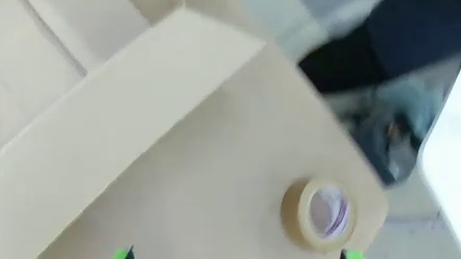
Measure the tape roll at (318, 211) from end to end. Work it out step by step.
Real size ≈ 10.3 cm
Opposite edges: (318, 179), (318, 250)
Size in pixels = 250 - 179 = 71 px
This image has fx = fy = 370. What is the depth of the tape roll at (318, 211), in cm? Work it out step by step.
Distance = focal length × real size / size in pixels = 370 × 10.3 / 71 = 53.7 cm
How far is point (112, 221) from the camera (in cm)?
46.3
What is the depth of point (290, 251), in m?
0.551
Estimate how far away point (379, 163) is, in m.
1.234
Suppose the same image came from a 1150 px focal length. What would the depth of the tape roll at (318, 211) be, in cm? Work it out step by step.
Distance = focal length × real size / size in pixels = 1150 × 10.3 / 71 = 166.8 cm
